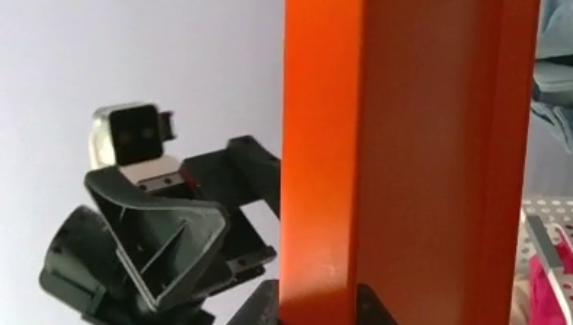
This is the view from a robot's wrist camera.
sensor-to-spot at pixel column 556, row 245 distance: 57.5 centimetres
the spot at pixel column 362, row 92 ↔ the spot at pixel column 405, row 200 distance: 5.8 centimetres
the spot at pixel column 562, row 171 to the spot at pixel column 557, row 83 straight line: 17.2 centimetres
